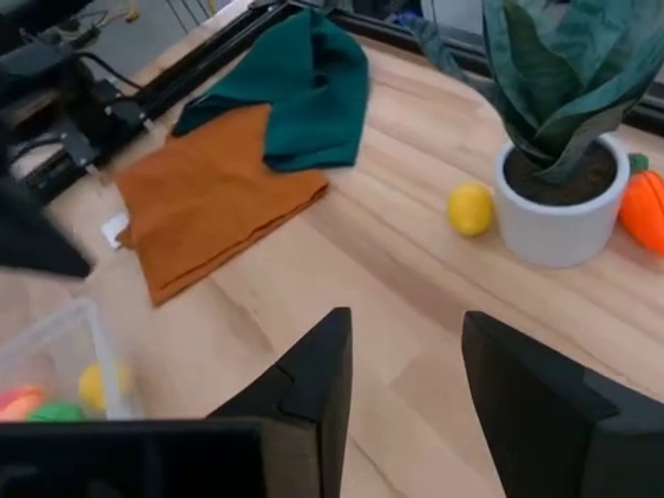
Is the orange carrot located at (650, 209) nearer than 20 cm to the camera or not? no
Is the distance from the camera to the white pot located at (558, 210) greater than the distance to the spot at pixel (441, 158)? no
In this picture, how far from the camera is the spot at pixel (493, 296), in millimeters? 371
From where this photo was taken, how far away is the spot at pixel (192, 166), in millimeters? 581
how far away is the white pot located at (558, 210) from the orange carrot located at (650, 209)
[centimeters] 8.3
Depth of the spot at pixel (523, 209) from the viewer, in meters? 0.327
